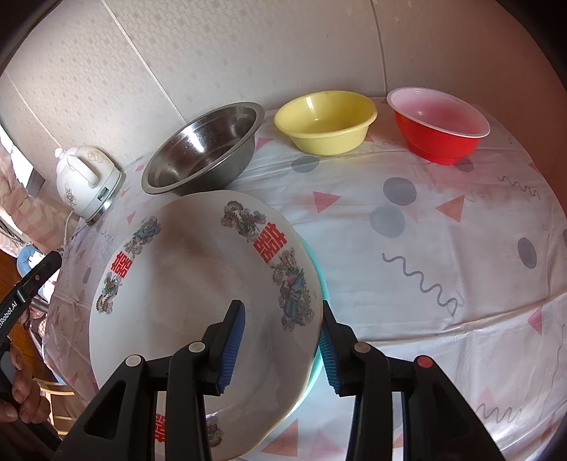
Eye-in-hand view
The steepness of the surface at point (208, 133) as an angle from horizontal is 59 degrees.
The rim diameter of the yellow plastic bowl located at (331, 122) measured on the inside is 4.3 in.
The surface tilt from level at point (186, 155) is 62 degrees.
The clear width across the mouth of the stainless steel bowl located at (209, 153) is 6.4 in.
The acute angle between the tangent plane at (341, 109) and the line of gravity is 30 degrees.
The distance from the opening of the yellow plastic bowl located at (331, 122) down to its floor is 1.5 in.
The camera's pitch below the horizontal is 53 degrees.
